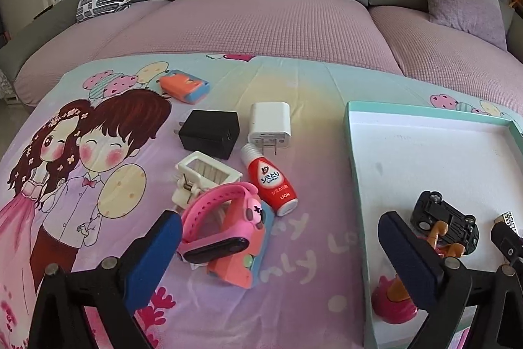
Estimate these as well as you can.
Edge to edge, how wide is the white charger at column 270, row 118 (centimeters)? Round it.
4
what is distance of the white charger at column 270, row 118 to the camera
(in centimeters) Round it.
23
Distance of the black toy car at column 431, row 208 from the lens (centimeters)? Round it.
16
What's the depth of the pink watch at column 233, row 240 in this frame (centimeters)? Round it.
13
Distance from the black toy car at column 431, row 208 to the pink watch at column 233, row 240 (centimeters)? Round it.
15
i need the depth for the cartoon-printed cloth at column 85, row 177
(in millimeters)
209
